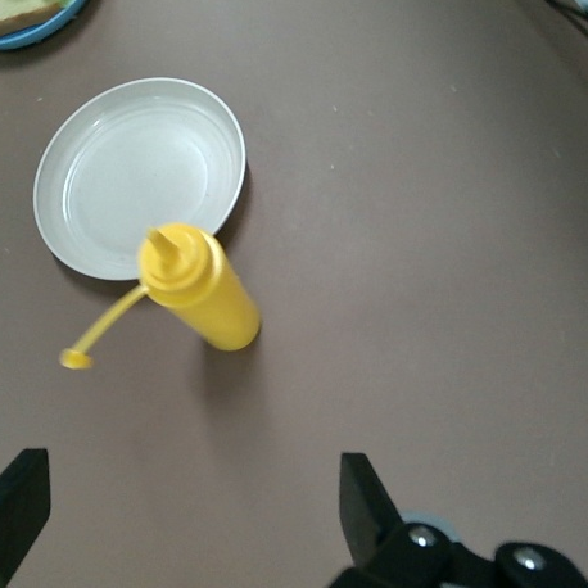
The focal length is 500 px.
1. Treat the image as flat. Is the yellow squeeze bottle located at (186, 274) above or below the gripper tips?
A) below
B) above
B
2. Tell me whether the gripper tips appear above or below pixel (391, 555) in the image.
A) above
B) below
A
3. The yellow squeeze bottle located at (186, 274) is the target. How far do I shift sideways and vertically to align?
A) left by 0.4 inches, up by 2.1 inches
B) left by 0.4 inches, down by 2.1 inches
A
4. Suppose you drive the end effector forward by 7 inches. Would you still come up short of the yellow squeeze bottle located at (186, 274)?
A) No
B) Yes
A
